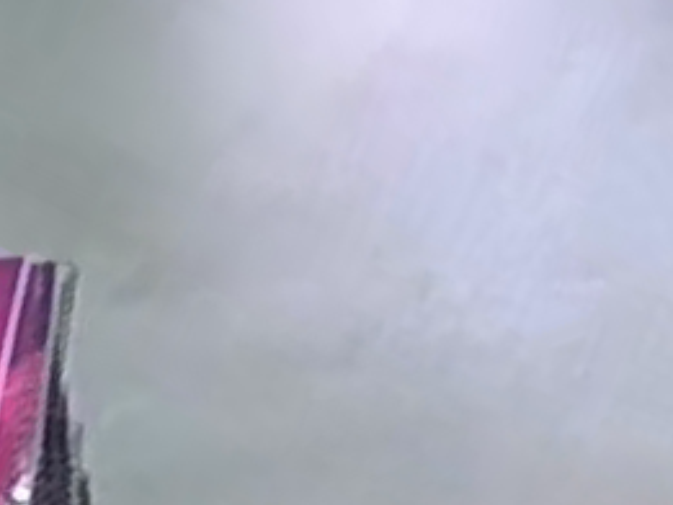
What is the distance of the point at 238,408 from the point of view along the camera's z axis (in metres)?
0.759

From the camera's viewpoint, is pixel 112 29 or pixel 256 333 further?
pixel 112 29

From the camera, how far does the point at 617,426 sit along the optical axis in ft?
2.423

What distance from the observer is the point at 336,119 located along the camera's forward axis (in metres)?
0.950

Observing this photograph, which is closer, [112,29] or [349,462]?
[349,462]

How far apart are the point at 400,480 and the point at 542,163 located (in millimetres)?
230

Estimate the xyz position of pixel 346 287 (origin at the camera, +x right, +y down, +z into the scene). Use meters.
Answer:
(0.005, 0.017, 0.829)

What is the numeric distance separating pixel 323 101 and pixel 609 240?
210 millimetres

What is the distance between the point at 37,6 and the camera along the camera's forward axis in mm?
1083

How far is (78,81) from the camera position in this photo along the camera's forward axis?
102.1cm

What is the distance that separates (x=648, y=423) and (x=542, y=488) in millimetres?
56

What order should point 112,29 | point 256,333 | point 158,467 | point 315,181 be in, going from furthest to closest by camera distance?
1. point 112,29
2. point 315,181
3. point 256,333
4. point 158,467

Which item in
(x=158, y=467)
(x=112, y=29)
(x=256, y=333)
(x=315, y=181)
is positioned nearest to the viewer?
(x=158, y=467)

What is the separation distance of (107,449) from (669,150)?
0.339 metres

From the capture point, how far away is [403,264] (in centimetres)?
83.6

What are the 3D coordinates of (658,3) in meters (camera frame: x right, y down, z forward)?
(0.186, -0.144, 1.002)

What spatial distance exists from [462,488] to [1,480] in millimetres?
243

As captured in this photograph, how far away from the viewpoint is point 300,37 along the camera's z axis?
1026mm

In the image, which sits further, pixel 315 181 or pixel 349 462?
pixel 315 181

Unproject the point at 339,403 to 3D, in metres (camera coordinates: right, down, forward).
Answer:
(0.001, 0.066, 0.765)

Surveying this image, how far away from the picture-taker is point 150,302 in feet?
2.707

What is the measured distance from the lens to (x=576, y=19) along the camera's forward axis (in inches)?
39.22

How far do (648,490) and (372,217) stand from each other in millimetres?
224
